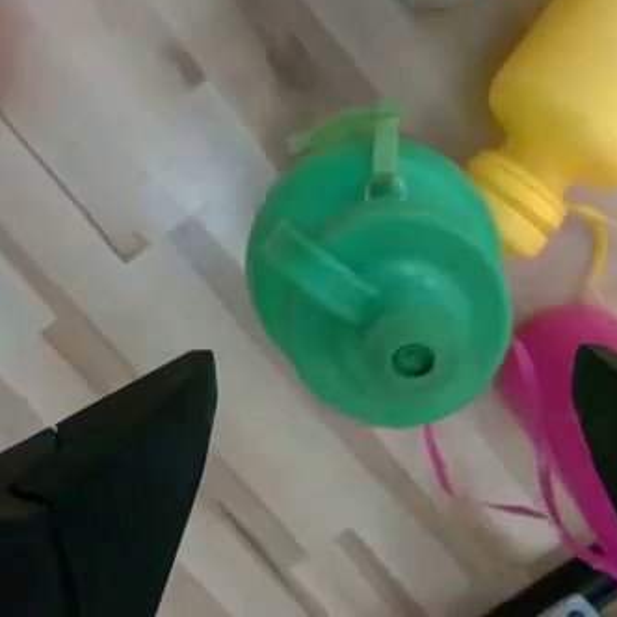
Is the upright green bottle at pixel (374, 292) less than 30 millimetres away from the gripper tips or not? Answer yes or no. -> Yes
